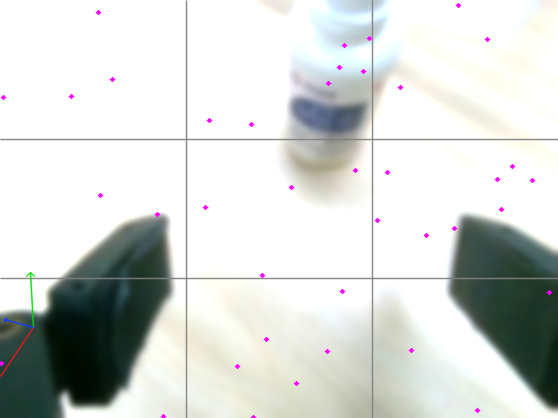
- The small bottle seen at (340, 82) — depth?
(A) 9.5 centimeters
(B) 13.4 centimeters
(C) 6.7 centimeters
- (A) 9.5 centimeters
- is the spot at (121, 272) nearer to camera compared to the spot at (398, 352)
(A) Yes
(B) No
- (A) Yes
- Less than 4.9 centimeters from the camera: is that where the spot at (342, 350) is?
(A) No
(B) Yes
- (A) No
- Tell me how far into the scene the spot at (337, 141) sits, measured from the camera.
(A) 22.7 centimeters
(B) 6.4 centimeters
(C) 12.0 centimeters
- (C) 12.0 centimeters
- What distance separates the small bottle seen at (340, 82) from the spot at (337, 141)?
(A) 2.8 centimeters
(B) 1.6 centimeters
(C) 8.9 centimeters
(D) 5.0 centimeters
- (A) 2.8 centimeters
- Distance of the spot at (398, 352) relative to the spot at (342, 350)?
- 1.8 centimeters
